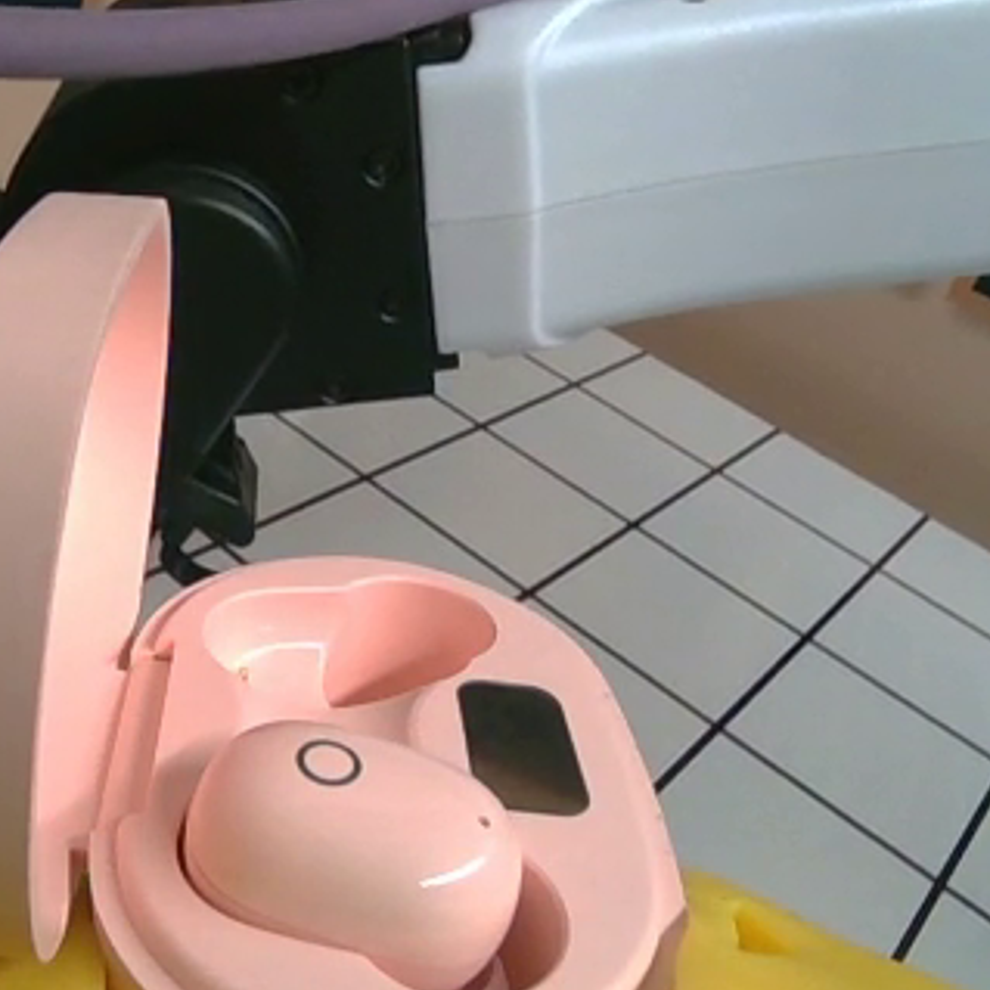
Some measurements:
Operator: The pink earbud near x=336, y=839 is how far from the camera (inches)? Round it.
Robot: Roughly 3 in.
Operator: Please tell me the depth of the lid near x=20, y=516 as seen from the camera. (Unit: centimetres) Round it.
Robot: Estimated at 6 cm.
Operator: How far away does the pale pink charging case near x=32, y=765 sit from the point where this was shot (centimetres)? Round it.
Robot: It's about 7 cm away.
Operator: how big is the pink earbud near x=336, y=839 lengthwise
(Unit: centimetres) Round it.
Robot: It's about 2 cm long.
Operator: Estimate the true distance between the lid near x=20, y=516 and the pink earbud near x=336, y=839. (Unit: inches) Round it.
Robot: About 1 in, straight-line.
